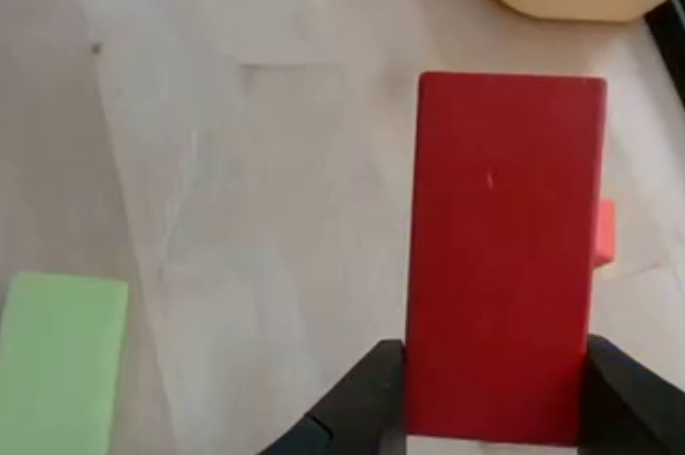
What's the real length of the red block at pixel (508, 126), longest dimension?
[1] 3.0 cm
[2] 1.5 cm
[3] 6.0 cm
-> 3
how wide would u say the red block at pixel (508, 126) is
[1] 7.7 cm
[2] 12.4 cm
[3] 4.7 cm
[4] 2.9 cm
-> 4
